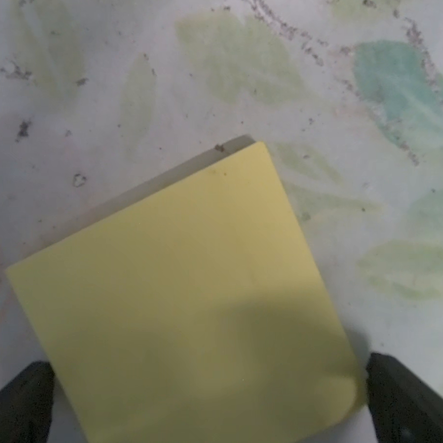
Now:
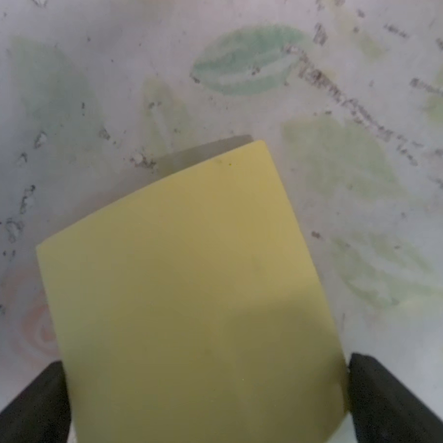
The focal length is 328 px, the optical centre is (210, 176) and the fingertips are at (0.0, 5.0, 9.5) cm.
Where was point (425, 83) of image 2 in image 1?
out of view
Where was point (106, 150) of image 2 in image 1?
out of view
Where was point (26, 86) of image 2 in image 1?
out of view
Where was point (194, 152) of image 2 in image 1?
[77, 59]
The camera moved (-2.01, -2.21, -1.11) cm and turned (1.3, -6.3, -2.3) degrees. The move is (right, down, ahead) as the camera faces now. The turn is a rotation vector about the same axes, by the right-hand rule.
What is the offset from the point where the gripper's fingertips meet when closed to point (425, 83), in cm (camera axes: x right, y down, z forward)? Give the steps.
In image 1: out of view, so can't triangulate
Depth ≈ 9.7 cm
Right of the camera ≈ 6.4 cm
Down from the camera ≈ -2.6 cm
Offset = (right, down, depth) - fingertips = (6.4, -2.6, 9.7) - (0.0, 5.0, 9.5) = (6.4, -7.6, 0.2) cm
Would the fingertips close on that exact spot? no
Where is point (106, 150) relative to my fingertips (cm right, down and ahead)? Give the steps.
In image 1: out of view, so can't triangulate
Depth ≈ 10.7 cm
Right of the camera = (x - centre x) × depth / focal length = (106 - 210) × 10.7 / 328 = -3.4 cm
Down from the camera = (y - centre y) × depth / focal length = (150 - 176) × 10.7 / 328 = -0.8 cm
Offset = (right, down, depth) - fingertips = (-3.4, -0.8, 10.7) - (0.0, 5.0, 9.5) = (-3.4, -5.8, 1.2) cm
Would the fingertips close on that exact spot? no
